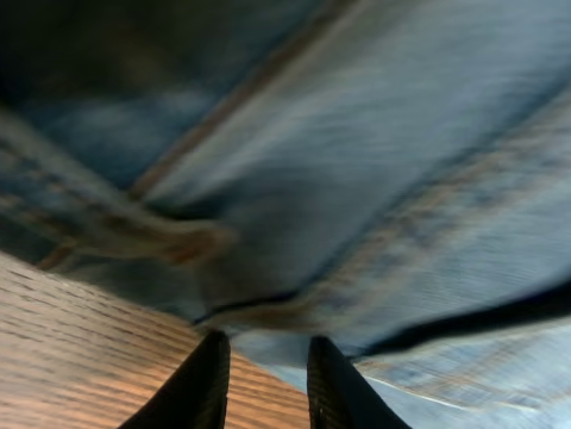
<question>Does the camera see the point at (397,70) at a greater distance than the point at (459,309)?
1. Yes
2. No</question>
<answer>2</answer>
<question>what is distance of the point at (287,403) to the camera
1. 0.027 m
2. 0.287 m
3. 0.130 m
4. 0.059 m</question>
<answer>3</answer>
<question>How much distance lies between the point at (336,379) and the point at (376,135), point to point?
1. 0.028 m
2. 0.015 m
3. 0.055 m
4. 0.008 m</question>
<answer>3</answer>
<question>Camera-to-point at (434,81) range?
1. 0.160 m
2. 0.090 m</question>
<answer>2</answer>
